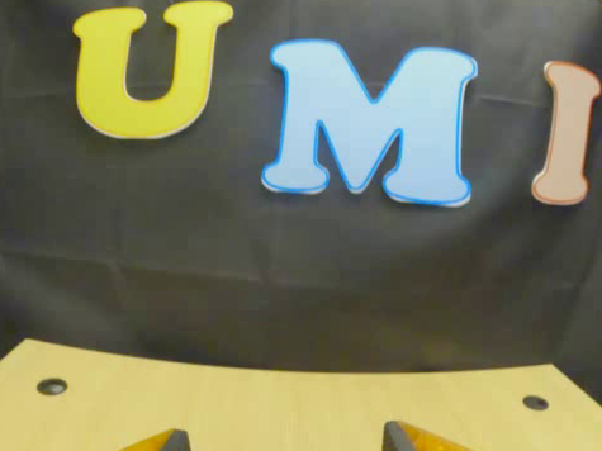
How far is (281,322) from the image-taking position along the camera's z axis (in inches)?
32.80

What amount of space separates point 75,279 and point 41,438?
17.94 inches

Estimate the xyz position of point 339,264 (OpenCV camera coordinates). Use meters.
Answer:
(0.078, 0.089, 0.814)

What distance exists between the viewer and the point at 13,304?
2.665 feet

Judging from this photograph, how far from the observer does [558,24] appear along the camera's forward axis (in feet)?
2.307

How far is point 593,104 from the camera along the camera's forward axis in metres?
0.719

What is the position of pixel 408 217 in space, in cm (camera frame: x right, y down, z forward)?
(21.8, -2.0, 79.1)

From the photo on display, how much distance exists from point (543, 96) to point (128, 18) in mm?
942

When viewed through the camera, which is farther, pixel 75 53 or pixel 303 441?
pixel 75 53

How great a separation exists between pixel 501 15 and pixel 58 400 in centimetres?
128.0

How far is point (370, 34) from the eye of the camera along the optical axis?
740mm

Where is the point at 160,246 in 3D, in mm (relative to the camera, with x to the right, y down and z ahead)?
(-298, 49, 814)

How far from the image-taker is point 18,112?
0.744 meters

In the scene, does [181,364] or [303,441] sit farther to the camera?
[181,364]

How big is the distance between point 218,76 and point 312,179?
0.310 meters

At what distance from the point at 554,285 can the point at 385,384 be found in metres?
0.487

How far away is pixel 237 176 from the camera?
79.6 centimetres

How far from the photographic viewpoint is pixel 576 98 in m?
0.713

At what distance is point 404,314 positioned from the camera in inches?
32.66

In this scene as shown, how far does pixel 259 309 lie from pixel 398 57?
0.670 metres

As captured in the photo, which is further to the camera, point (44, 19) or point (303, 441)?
point (44, 19)
